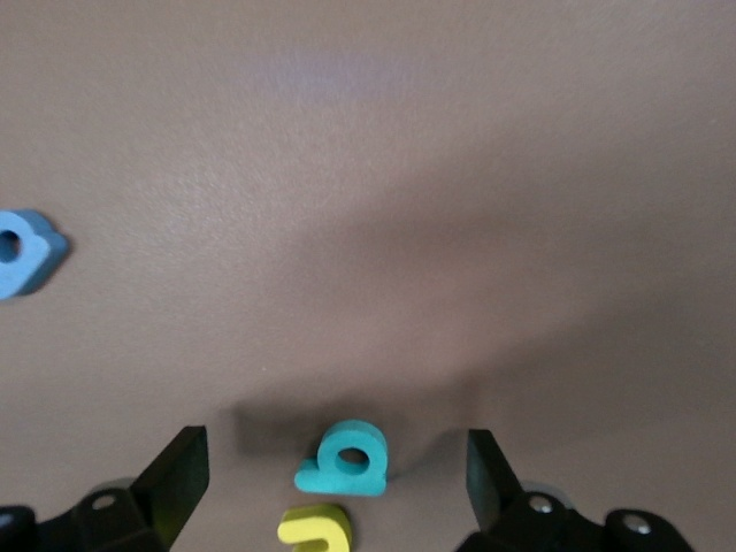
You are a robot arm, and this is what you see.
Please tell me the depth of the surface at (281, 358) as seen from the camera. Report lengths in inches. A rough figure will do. 6 in
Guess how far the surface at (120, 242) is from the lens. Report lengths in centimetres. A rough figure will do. 15 cm
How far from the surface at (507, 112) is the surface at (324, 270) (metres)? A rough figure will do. 0.08 m
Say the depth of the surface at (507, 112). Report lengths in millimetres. 138 mm
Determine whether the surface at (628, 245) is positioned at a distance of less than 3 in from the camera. no
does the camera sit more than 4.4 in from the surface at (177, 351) yes
